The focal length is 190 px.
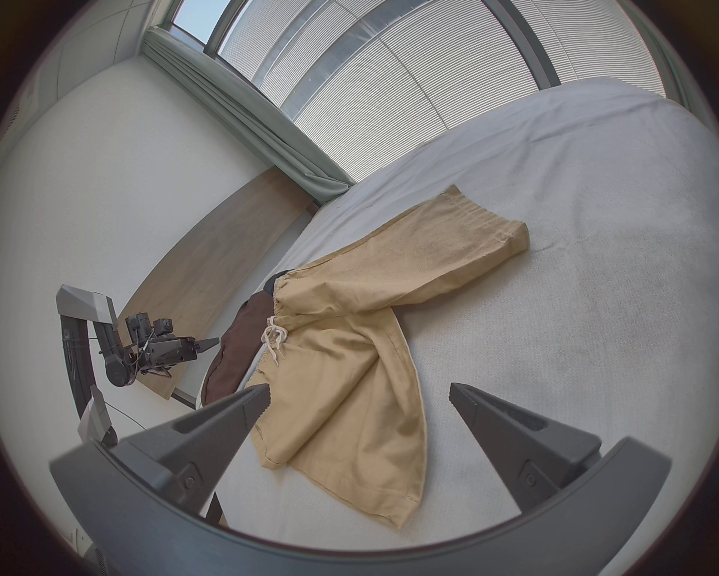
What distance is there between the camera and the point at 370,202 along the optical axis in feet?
2.006

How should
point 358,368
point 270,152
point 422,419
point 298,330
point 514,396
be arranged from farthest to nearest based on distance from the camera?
point 270,152 > point 298,330 > point 358,368 > point 422,419 > point 514,396

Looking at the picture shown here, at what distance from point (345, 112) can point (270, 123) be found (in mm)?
462

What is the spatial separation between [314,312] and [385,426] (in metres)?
0.204

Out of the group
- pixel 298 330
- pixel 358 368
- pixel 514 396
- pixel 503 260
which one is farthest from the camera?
pixel 298 330

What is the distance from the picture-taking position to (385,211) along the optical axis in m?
0.470

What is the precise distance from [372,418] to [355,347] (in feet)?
0.275

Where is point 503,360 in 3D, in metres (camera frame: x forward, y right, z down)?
(0.116, 0.107, 0.053)

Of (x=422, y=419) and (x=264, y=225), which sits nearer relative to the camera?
(x=422, y=419)

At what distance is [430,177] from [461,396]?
502mm

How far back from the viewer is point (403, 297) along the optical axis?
183mm

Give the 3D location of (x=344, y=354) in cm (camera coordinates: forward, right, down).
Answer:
(21.7, -1.6, 7.6)

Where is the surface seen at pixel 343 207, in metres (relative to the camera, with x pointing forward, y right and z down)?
(0.878, -0.068, -0.386)

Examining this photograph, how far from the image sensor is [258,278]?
3.272 ft

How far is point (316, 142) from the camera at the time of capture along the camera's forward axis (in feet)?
3.495

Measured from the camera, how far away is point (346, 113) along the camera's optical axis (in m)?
0.881

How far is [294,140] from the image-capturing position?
992 millimetres

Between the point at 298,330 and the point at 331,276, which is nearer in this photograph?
the point at 298,330

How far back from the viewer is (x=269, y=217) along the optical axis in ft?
3.616

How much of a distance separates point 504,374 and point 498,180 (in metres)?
0.302

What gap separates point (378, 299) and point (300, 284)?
9.85 inches

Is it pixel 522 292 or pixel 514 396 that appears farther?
pixel 522 292

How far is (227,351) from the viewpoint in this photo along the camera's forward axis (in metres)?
0.463
